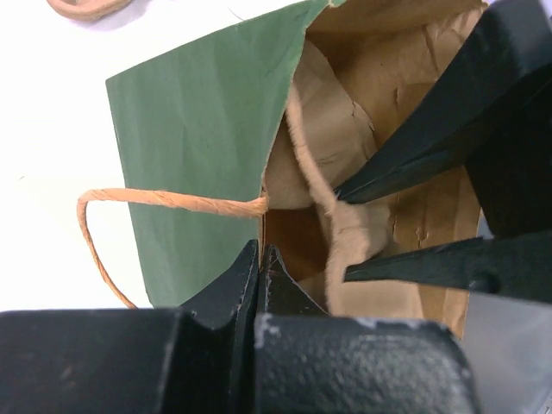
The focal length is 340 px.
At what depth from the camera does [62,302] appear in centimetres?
40.1

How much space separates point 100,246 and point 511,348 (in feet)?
2.230

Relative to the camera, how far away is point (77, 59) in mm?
409

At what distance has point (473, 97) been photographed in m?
0.103

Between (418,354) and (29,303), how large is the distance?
0.478m

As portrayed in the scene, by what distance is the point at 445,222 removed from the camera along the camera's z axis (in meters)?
0.203

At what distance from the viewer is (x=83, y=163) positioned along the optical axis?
0.410m

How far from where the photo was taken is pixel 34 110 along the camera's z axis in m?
0.396

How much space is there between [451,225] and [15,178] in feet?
1.478

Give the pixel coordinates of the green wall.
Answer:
[208, 129]

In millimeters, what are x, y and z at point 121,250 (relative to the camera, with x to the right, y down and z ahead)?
(-190, 49, 420)

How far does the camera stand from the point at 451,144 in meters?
0.127

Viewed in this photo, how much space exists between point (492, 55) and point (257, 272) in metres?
0.092

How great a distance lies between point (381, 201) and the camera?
0.183 meters

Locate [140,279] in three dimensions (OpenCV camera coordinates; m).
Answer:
(-0.169, 0.086, 0.426)

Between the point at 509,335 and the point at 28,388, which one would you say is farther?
the point at 509,335

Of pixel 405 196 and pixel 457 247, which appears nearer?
pixel 457 247

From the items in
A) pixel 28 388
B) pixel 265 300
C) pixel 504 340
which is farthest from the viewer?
pixel 504 340
